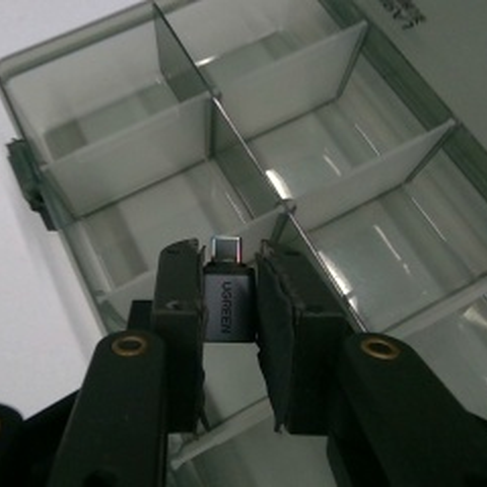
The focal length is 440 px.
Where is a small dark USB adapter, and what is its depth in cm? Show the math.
Location: (228, 276)
Opposite edges: (229, 238), (229, 341)
Apparent size = 341 - 238 = 103 px
True size ≈ 2.3 cm
Depth = focal length * true size / apparent size = 440 * 2.3 / 103 = 9.8 cm
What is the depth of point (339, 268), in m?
0.17
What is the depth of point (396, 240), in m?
0.17
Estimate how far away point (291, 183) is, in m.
0.18
